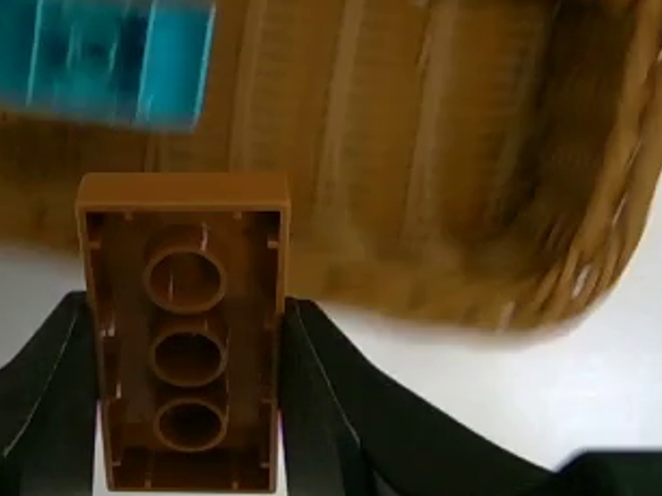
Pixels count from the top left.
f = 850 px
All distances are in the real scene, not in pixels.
Query: Now find how far the spot at pixel (402, 205) is from the spot at pixel (57, 156). No need to be exact.
Result: Between the spot at pixel (57, 156) and the spot at pixel (402, 205), the distance is 11 cm.
Query: Now find how far the spot at pixel (585, 268) is from the spot at pixel (449, 315). No need to be exact.
Result: Between the spot at pixel (449, 315) and the spot at pixel (585, 268), the distance is 4 cm.
Query: Now find how far the spot at pixel (542, 391) is from the spot at pixel (639, 300). No need to be exact.
Result: Between the spot at pixel (639, 300) and the spot at pixel (542, 391), the distance is 5 cm.
Query: Does the spot at pixel (585, 268) fall at a range of less than 30 cm from the camera?
Result: yep
Query: Which of the spot at pixel (281, 350) and the spot at pixel (639, 300) is the camera farther from?
Result: Of the pair the spot at pixel (281, 350) and the spot at pixel (639, 300), the one farther out is the spot at pixel (639, 300).
Query: What distance is the spot at pixel (57, 156) from the camera at? No need to be exact.
Result: In camera coordinates, the spot at pixel (57, 156) has a depth of 27 cm.
